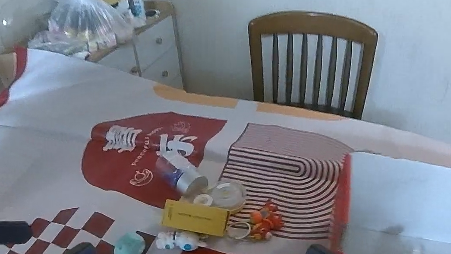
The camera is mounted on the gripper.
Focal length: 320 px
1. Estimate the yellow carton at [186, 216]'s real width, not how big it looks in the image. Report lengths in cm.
Maybe 3.0 centimeters.
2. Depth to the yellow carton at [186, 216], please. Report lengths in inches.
Roughly 13.9 inches.
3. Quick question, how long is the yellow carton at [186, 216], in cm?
That's around 7.1 centimeters.
